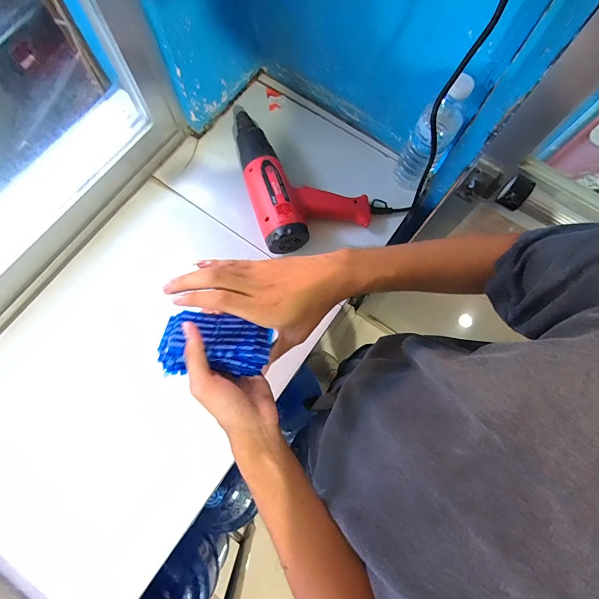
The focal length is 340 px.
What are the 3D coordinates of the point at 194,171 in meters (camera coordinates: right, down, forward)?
(-0.192, -0.235, 0.631)

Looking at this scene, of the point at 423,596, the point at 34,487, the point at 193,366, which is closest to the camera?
the point at 423,596

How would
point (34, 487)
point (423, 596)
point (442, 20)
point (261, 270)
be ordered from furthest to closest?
1. point (34, 487)
2. point (442, 20)
3. point (261, 270)
4. point (423, 596)

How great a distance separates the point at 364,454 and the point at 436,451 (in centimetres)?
9.2

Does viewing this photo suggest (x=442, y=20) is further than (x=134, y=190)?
No

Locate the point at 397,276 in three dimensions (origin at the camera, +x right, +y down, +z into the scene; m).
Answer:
(0.100, -0.023, 0.352)

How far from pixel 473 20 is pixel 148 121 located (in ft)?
1.572

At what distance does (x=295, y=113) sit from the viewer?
2.174ft

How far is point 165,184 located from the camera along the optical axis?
617mm

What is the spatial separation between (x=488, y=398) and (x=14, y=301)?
0.682 metres

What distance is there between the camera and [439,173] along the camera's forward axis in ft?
1.933

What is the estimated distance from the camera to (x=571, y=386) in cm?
19.9

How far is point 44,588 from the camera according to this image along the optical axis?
455 millimetres

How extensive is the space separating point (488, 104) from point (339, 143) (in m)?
0.270

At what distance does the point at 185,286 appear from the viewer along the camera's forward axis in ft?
1.038

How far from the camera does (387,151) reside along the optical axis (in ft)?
2.133

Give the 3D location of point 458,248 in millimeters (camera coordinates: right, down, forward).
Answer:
(172, -56, 373)

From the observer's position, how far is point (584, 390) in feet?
0.631

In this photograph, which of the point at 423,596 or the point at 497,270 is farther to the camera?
the point at 497,270

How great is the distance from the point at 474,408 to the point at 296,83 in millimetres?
660

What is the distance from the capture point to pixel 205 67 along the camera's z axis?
56.3cm

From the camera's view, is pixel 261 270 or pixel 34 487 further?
pixel 34 487

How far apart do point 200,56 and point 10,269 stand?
45.3cm
